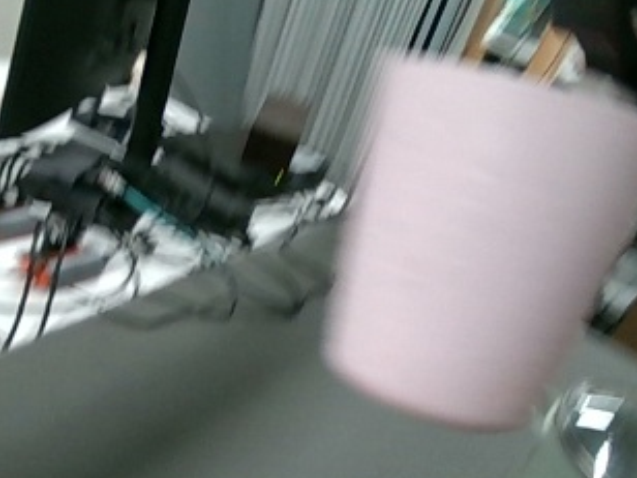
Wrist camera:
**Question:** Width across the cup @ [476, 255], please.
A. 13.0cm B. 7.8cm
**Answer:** B. 7.8cm

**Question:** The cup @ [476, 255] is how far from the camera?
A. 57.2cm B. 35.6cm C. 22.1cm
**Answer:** C. 22.1cm

